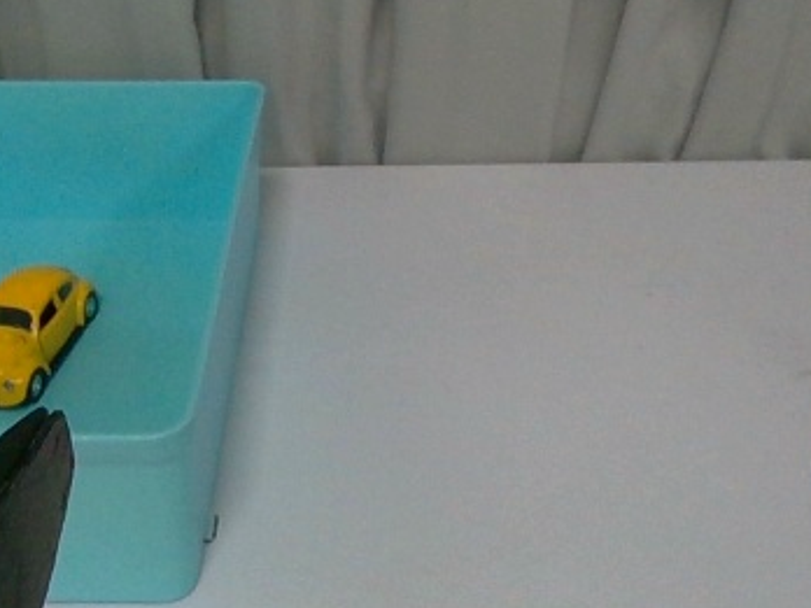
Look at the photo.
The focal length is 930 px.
Ignoring sideways offset, the yellow beetle toy at x=24, y=334 is ahead of the fingertips along the tool axis by 28.5cm.
The left/right gap between the gripper fingers and the turquoise box at x=213, y=350 measures 6.0cm left.
In the gripper's forward direction, the gap from the tips to the turquoise box at x=213, y=350 measures 21.2cm.
To grasp the yellow beetle toy at x=24, y=334, the jaws have to slide left.
